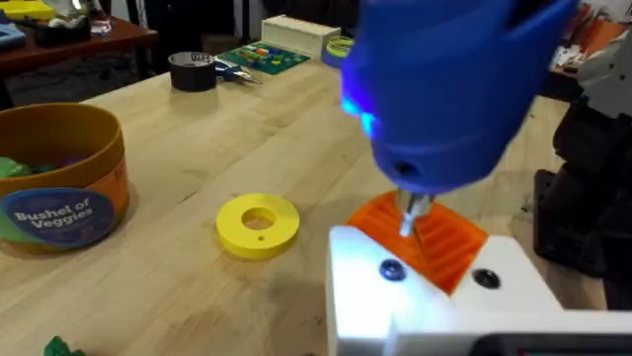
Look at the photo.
The black tape roll is roughly 8.0 centimeters across.
The range from the camera to the bucket is 30.8 centimeters.
In this image, the depth of the black tape roll is roughly 68.0 centimeters.
